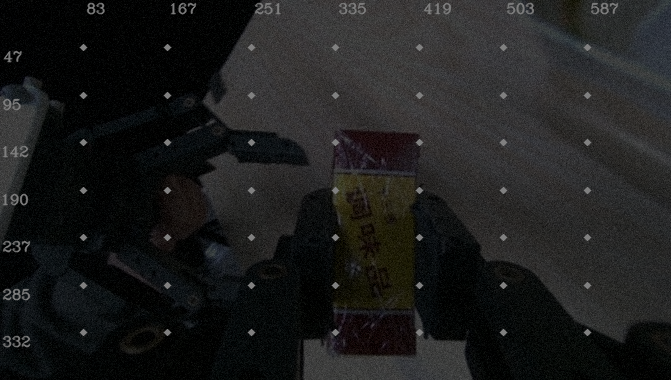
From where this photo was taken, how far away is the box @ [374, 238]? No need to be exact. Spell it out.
ninety-three millimetres

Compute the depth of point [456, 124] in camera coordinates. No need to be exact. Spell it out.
two hundred eleven millimetres

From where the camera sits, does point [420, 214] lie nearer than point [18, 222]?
yes

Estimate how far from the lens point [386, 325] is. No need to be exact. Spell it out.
ninety millimetres

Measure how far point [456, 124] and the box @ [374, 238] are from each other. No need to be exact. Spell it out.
one hundred forty-four millimetres

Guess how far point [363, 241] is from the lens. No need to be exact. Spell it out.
ninety-two millimetres

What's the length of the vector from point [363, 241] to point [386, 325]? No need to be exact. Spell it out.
twenty-three millimetres

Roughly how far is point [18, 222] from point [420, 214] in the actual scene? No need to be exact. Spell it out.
one hundred fifty-two millimetres

